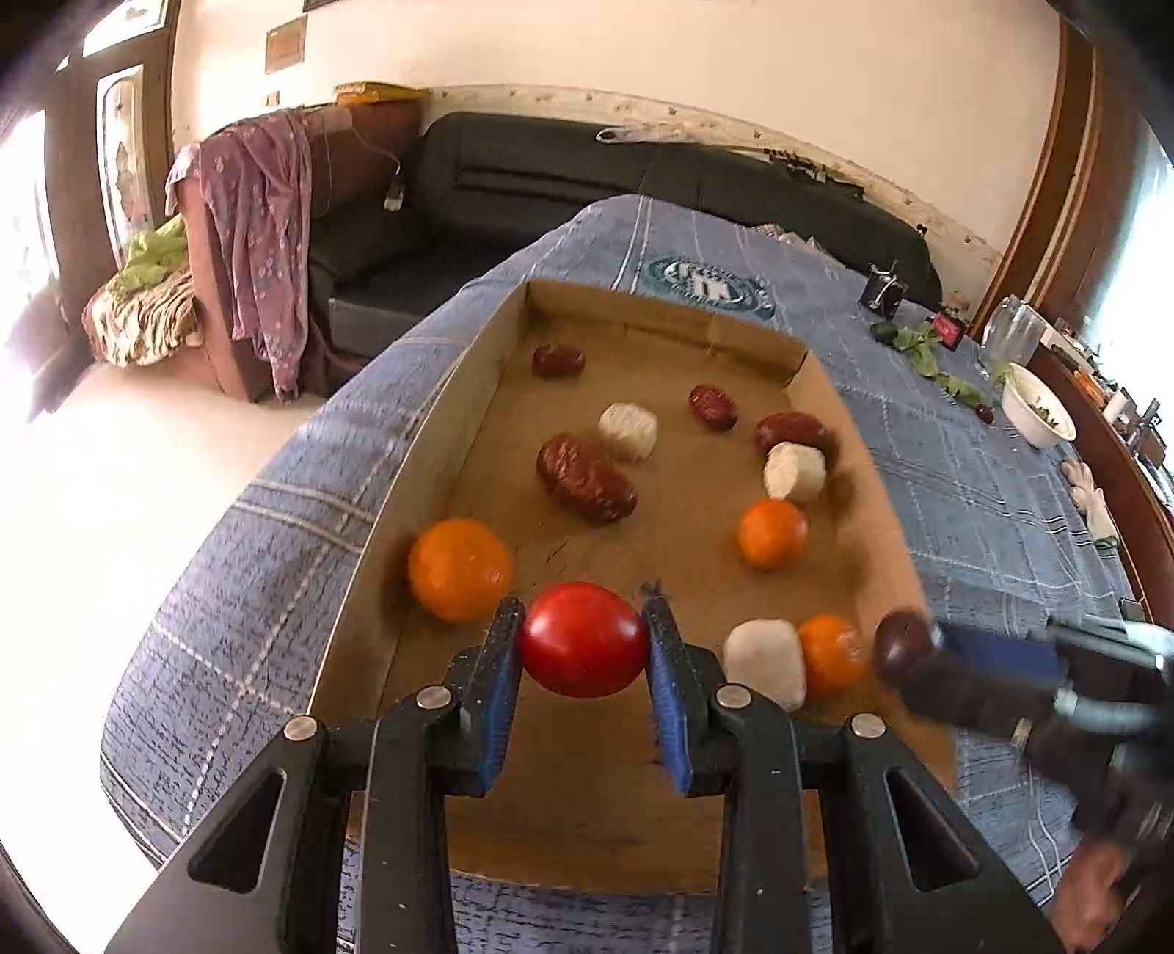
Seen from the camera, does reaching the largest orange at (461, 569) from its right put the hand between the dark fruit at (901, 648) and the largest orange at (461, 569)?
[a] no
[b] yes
b
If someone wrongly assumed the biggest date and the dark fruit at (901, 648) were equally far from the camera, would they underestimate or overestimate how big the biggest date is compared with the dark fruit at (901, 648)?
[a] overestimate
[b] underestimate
b
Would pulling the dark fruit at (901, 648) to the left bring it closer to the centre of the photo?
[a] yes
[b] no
a
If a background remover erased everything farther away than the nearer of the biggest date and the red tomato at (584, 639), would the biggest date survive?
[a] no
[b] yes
a
